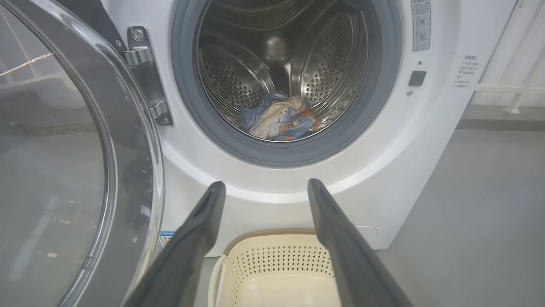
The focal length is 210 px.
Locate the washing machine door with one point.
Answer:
(51,170)

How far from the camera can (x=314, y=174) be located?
0.41m

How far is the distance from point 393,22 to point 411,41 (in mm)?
41

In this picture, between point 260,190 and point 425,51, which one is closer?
point 425,51

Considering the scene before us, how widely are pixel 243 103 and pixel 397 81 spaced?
0.42 meters

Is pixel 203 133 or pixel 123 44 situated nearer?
pixel 123 44

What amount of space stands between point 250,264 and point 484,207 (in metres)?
0.82

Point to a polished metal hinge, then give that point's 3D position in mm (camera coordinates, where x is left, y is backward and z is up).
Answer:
(145, 76), at (169, -271, 95)

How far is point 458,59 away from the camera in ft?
0.91

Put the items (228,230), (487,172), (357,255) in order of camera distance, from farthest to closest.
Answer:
(487,172) → (228,230) → (357,255)

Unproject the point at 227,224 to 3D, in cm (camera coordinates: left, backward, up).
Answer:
(9.8, -45.1, -16.6)

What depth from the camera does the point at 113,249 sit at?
0.21 meters

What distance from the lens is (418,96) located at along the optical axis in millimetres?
323

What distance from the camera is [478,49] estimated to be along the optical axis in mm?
270

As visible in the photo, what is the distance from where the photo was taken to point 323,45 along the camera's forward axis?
0.59m

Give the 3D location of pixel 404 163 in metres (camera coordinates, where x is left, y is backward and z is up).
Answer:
(-0.242, -0.375, -0.027)

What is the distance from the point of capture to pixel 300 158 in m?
0.39

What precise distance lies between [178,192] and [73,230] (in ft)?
0.67

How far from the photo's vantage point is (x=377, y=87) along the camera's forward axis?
1.032ft
